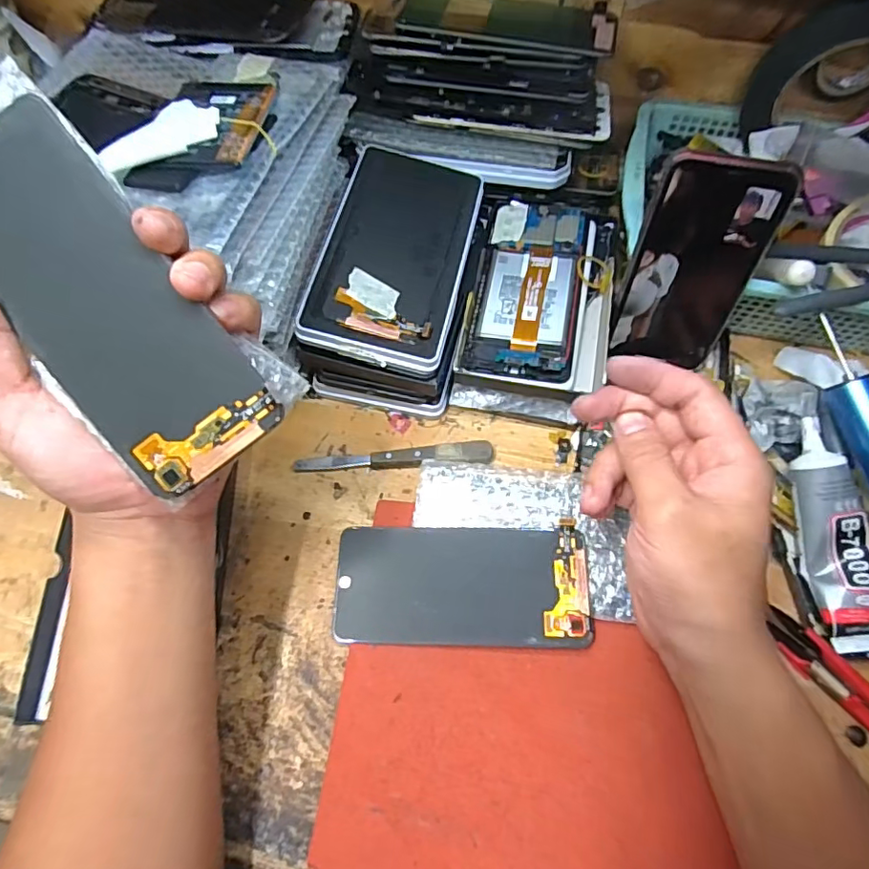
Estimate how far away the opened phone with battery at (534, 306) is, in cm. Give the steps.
Edge pixels: (544, 206), (511, 383)
Physical size parallel to the image plane: about 13.3 cm
Apparent size = sqrt((544 - 511)^2 + (383 - 206)^2) = 180 px
Focal length: about 540 px
Depth = focal length * physical size / apparent size = 540 * 13.3 / 180 = 39.9 cm
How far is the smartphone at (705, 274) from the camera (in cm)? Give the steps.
Edge pixels: (742, 157), (653, 358)
Physical size parallel to the image plane: about 14.7 cm
Apparent size = sqrt((742 - 653)^2 + (358 - 157)^2) = 220 px
Depth = focal length * physical size / apparent size = 540 * 14.7 / 220 = 36.1 cm
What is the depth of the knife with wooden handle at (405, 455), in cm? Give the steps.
Edge pixels: (293, 463), (494, 452)
Physical size parallel to the image plane: about 14.1 cm
Apparent size = sqrt((494 - 293)^2 + (463 - 452)^2) = 201 px
Depth = focal length * physical size / apparent size = 540 * 14.1 / 201 = 37.9 cm
